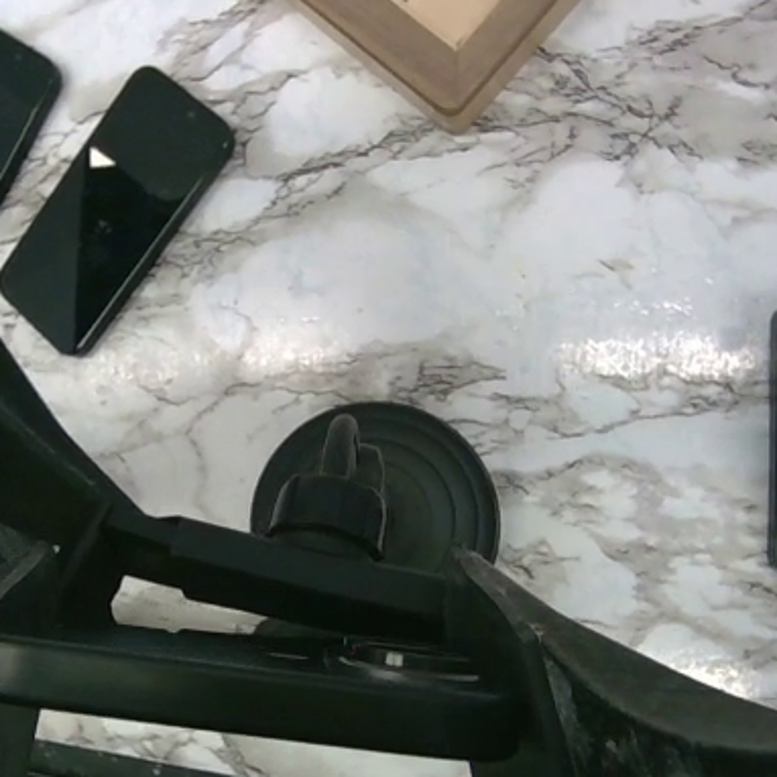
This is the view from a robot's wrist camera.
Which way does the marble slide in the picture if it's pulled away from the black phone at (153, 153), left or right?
right
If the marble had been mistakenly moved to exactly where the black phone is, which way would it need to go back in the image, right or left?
right
